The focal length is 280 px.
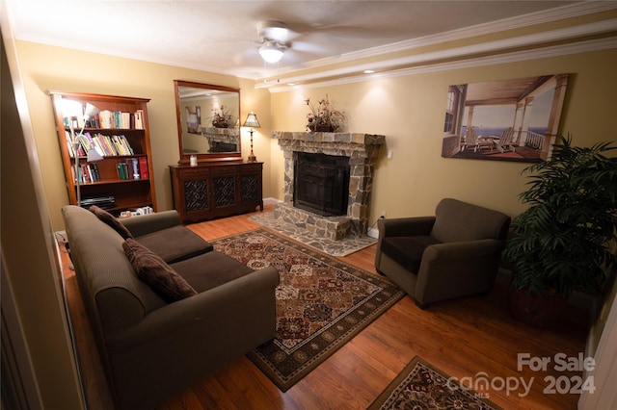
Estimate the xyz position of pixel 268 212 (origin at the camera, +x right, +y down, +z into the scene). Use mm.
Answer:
(-768, 139, 5332)

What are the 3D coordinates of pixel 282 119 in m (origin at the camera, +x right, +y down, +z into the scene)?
(-0.50, -1.66, 5.41)

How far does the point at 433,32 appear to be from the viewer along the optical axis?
2938mm

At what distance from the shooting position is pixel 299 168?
4.84m

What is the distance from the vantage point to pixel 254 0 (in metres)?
2.29

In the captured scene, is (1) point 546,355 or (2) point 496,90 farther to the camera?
(2) point 496,90

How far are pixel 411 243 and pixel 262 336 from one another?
5.65 feet

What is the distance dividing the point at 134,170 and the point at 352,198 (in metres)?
3.19

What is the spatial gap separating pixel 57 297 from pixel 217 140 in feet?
14.7

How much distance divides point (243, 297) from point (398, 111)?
317 cm

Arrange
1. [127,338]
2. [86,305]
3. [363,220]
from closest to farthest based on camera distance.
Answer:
[127,338], [86,305], [363,220]

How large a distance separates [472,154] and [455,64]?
1039 millimetres

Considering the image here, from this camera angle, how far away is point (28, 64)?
3.21 meters

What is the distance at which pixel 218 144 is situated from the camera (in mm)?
5039

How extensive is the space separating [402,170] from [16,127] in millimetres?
3688

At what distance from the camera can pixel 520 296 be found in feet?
7.68

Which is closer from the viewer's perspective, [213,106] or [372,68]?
[372,68]

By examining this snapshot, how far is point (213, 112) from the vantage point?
4.87m

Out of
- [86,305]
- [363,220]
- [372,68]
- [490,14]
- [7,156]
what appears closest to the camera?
[7,156]

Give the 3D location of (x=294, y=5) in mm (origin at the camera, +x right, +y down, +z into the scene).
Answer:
(-118, -1688, 2346)

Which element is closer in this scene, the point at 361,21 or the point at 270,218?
the point at 361,21

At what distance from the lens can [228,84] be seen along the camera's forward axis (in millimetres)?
4984

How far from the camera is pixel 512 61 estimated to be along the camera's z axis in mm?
2766
